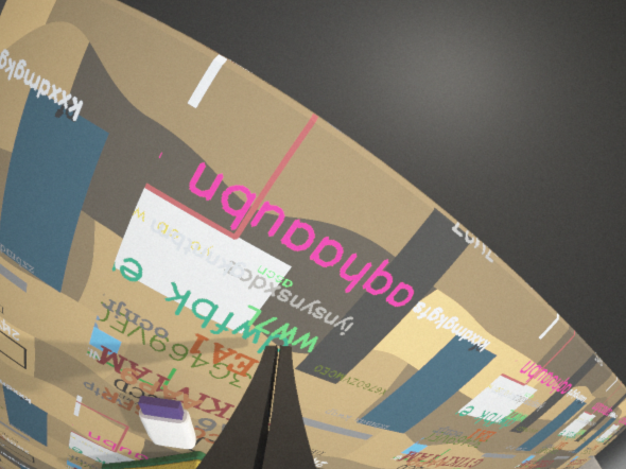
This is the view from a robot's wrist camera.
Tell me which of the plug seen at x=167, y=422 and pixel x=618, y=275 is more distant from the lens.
pixel x=618, y=275

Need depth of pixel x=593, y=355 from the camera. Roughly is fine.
roughly 7 inches

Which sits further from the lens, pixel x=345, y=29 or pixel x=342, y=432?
pixel x=345, y=29

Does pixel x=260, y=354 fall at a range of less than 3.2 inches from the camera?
no

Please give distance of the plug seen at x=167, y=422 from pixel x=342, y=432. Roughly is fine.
roughly 4 inches

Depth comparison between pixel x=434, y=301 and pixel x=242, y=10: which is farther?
pixel x=242, y=10

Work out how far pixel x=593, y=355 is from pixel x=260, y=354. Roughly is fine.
roughly 9 inches

